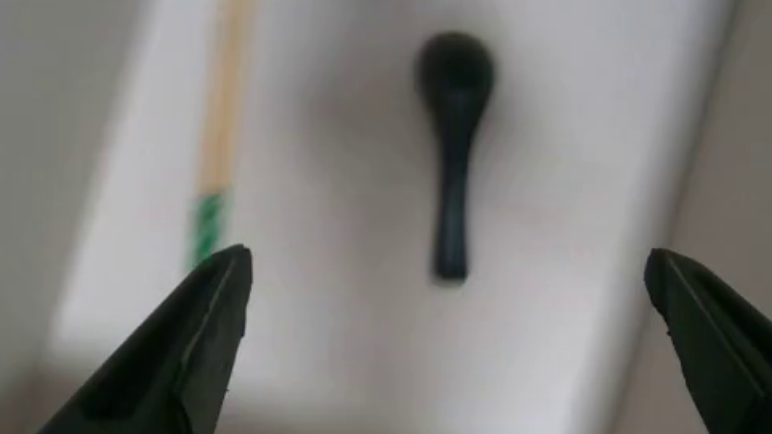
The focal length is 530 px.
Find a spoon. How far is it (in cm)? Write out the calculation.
Pixel: (452, 151)
Edge pixels: (455, 32), (455, 281)
Size in pixels = 281 - 32 = 249 px
True size ≈ 14.0 cm
Depth = focal length × true size / size in pixels = 530 × 14.0 / 249 = 29.8 cm
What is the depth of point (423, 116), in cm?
30.3
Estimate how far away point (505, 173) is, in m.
0.310
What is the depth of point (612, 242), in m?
0.317
